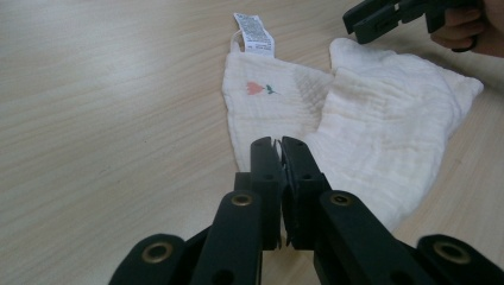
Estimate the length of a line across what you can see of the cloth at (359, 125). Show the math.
Actual size ≈ 17.0 cm
Edges: (225, 72), (441, 158)
Size in pixels = sqrt((441 - 225)^2 + (158 - 72)^2) = 232 px
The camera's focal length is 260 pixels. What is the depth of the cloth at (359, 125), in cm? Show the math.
Depth = focal length * actual size / size in pixels = 260 * 17.0 / 232 = 19.1 cm
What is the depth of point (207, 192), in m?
0.150
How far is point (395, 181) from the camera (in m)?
0.161
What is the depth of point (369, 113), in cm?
20.0
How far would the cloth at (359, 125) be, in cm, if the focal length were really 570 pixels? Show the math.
Depth = focal length * actual size / size in pixels = 570 * 17.0 / 232 = 41.8 cm
